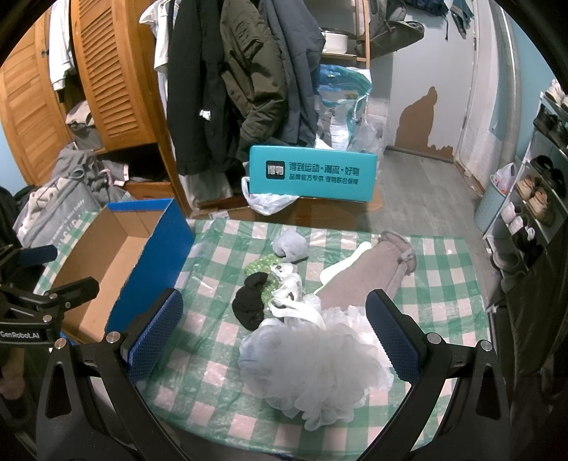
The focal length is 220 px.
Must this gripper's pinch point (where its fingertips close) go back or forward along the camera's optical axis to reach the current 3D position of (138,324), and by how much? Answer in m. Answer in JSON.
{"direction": "back", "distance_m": 0.059}

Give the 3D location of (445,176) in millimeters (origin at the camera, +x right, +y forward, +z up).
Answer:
(1235, 1194, 387)

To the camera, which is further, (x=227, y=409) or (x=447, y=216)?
(x=447, y=216)

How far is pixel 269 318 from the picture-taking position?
11.99 inches

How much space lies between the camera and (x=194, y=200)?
883 millimetres

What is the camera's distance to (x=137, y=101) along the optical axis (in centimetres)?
59.9

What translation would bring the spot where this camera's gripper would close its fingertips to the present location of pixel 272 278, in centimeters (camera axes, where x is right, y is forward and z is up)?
(-0.5, 23.4, -4.6)

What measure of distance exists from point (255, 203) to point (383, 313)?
1.800 ft

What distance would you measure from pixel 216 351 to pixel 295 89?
60.4 cm

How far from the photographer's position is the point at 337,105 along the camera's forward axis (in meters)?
0.487

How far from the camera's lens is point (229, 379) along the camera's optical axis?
255 millimetres

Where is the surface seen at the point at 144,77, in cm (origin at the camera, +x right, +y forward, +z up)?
(-48.0, 55.3, 56.3)

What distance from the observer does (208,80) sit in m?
0.516

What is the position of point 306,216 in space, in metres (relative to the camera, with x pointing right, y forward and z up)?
(0.097, 0.665, 0.039)

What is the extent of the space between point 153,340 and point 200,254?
337mm

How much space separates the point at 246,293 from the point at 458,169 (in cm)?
187.0

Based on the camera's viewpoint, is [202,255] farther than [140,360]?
Yes

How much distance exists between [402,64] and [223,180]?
1.377 meters

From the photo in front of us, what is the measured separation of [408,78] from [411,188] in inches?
30.76

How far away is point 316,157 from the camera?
537mm

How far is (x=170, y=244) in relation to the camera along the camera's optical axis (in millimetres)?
354

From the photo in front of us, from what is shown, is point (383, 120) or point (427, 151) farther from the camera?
point (427, 151)

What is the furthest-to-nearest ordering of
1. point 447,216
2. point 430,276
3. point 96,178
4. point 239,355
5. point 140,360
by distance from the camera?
point 447,216 > point 96,178 > point 430,276 > point 239,355 > point 140,360

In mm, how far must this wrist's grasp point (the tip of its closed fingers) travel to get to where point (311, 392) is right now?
133

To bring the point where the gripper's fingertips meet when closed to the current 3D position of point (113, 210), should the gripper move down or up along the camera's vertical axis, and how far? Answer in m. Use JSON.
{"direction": "up", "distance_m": 0.081}

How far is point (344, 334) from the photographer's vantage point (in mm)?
195

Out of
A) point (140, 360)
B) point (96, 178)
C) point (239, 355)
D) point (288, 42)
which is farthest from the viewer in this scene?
point (96, 178)
